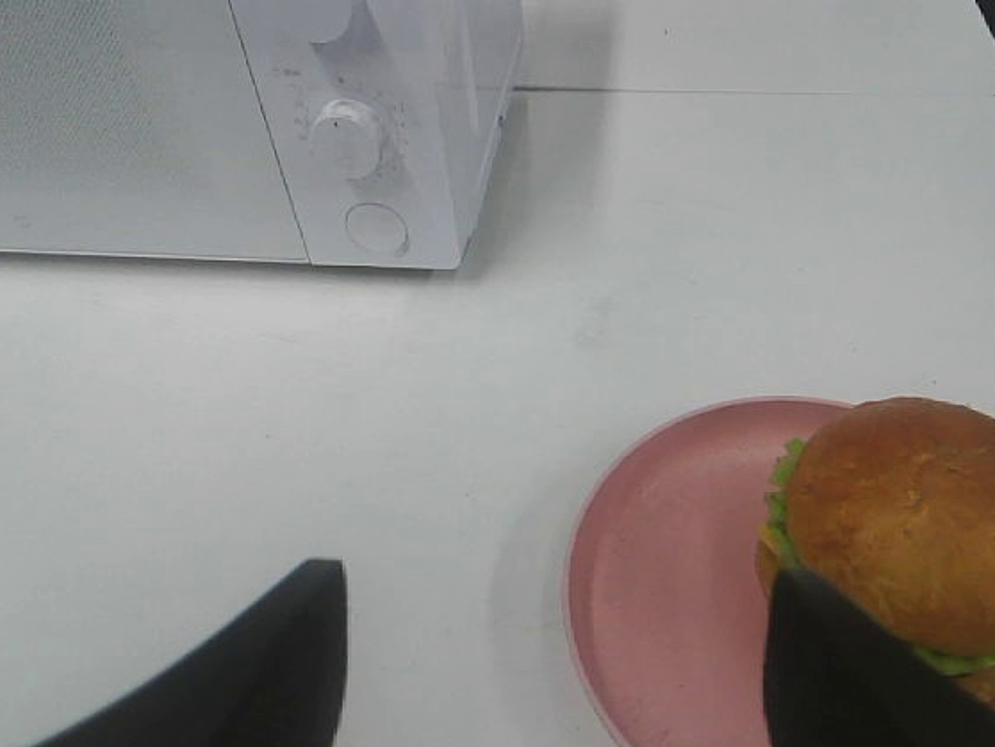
Is the round button at [377, 227]'s width under 0.7 in?
=> No
